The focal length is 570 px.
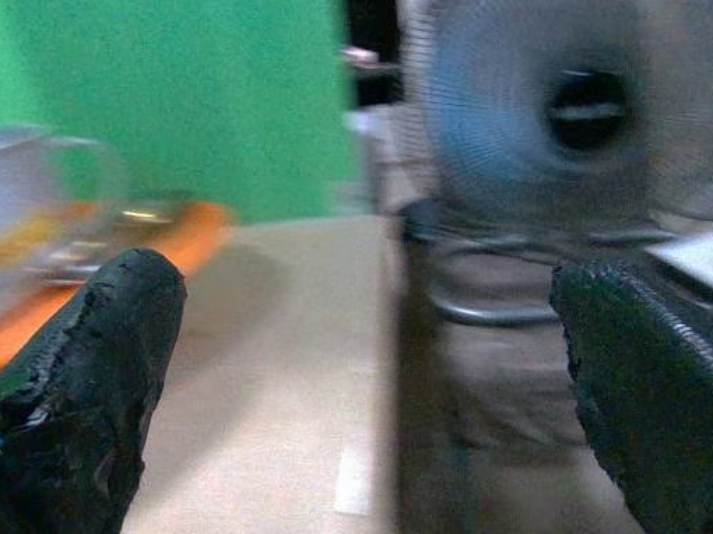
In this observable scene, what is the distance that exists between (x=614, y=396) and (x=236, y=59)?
37.5cm

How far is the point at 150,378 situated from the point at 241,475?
169mm

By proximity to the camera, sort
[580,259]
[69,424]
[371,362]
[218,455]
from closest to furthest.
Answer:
[69,424], [218,455], [371,362], [580,259]

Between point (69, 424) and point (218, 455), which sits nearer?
point (69, 424)

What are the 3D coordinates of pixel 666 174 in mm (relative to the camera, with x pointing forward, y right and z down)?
(653, 352, -106)

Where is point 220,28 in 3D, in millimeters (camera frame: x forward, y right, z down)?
(388, -97, -169)

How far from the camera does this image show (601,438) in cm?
8.9

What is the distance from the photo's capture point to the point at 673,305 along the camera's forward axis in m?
0.08

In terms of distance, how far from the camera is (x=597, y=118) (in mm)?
623

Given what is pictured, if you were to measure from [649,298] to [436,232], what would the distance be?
83.8 centimetres

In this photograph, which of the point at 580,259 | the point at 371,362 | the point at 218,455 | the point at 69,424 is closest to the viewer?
the point at 69,424

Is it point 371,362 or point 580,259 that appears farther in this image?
point 580,259

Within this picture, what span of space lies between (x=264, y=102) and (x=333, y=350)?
0.667 feet

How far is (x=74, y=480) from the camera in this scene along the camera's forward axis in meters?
0.06

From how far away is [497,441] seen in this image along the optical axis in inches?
29.86

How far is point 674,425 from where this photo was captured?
0.07 m

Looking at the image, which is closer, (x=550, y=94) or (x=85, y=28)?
(x=85, y=28)

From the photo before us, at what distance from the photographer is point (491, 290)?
80.8 centimetres

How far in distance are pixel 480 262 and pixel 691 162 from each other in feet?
1.02

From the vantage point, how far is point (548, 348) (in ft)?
2.28

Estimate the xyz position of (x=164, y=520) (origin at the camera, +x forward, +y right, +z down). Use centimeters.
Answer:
(22.2, -7.5, 9.9)

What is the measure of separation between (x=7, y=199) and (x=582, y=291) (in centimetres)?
27.1

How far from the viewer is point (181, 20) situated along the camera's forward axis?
0.39m
